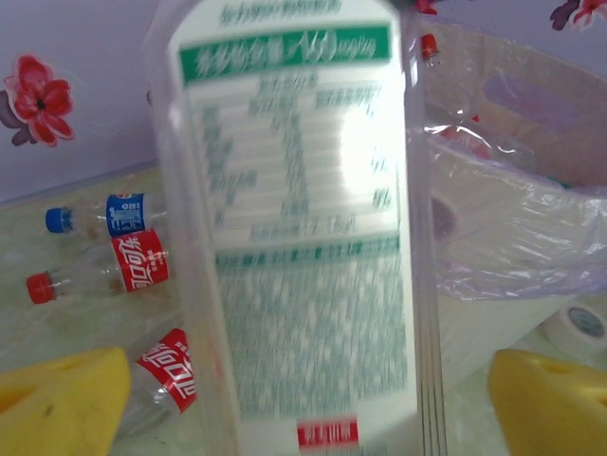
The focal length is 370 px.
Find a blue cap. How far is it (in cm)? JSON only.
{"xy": [58, 216], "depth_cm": 44.0}
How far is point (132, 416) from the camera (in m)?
0.295
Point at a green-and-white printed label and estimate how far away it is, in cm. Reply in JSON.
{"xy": [289, 85], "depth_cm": 6.6}
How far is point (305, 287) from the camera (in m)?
0.072
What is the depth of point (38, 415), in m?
0.061
